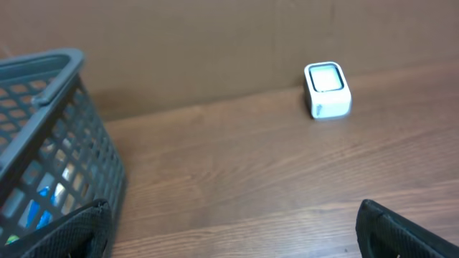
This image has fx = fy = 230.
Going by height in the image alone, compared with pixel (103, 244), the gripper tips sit higher.
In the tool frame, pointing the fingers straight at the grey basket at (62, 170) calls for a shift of 21.2 centimetres to the left and 10.3 centimetres down.
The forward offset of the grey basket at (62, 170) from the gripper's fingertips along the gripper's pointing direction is 16.8 centimetres.
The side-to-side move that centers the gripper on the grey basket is 21.2 centimetres to the left.
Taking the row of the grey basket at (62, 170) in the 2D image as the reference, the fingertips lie below it.
